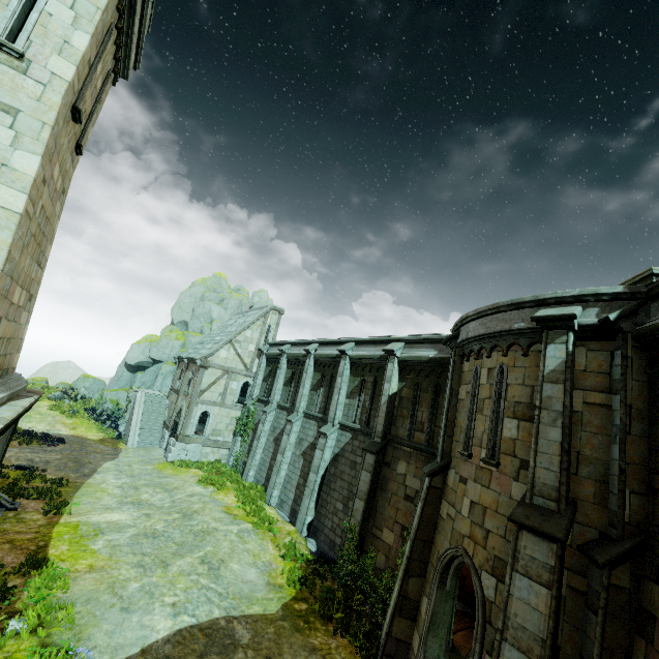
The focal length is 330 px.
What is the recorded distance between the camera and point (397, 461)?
545 inches

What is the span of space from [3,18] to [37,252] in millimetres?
4326

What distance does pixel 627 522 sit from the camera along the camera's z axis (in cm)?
594

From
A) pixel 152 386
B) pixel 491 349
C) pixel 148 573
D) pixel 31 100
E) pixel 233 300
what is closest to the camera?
pixel 31 100

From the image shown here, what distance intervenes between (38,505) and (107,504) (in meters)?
2.46

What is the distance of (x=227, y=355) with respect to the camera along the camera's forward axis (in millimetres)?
26267

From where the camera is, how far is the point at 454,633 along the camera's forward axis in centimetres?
1159

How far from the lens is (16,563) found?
941 cm

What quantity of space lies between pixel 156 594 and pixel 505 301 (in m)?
12.8

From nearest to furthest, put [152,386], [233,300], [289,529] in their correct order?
[289,529] < [152,386] < [233,300]

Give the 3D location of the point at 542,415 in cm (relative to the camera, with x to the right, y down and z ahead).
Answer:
(469, 189, 731)

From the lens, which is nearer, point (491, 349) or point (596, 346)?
point (596, 346)

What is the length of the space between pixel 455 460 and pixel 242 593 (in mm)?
8235

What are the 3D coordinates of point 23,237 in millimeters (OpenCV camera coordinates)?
(-5883, -1770, 6339)

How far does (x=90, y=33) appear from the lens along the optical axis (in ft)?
22.1

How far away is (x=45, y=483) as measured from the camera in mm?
15593

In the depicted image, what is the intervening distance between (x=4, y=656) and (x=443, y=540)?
1030 cm

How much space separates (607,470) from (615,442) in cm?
57

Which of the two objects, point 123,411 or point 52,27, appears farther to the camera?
point 123,411

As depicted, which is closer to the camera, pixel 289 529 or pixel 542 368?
pixel 542 368

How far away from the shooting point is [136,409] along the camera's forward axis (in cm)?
2819

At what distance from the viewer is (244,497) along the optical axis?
18.4 meters

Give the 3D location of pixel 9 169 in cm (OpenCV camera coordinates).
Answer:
(-566, -284, 584)
